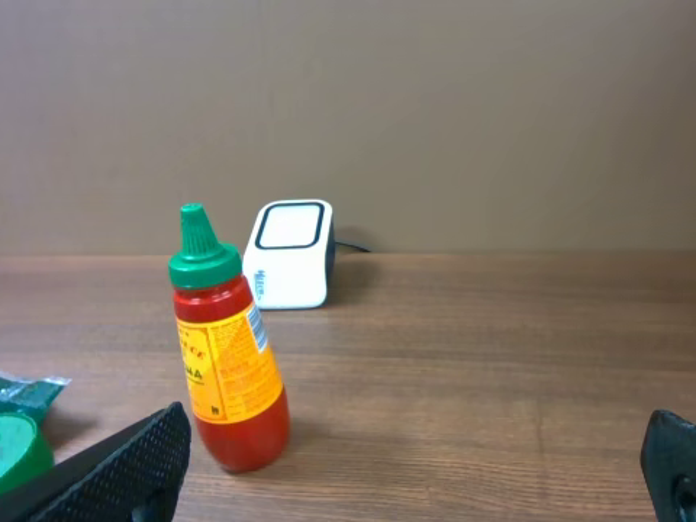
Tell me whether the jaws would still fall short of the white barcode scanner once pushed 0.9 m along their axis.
no
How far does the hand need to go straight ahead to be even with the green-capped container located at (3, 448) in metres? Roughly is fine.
The approach-axis offset between the TCP and the green-capped container located at (3, 448) is 0.10 m.
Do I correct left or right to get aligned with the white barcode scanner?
To center on the white barcode scanner, the arm must translate left.
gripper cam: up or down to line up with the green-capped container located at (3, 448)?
To aim directly at the green-capped container located at (3, 448), the end effector must shift, in its own camera frame, down.
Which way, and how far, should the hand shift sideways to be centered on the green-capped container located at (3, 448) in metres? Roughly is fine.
Laterally, the green-capped container located at (3, 448) lies away from the gripper tips by 0.21 m to the left.
